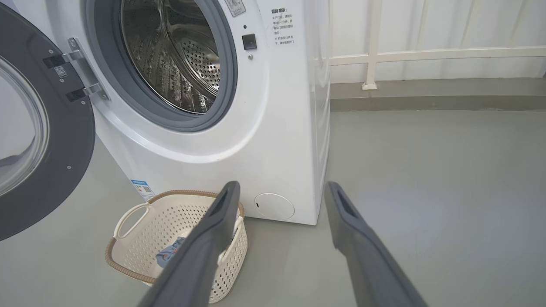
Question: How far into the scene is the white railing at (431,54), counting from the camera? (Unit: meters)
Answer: I'd say 0.940 meters.

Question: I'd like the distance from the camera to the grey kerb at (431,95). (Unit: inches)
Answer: About 37.4 inches from the camera.

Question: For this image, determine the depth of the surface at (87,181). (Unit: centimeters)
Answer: It's 93.8 centimeters away.

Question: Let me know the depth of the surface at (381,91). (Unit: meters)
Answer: About 1.049 meters.

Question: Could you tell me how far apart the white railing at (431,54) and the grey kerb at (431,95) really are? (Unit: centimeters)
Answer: It's about 18.0 centimeters.

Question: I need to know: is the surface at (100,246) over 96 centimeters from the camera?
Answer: Nope

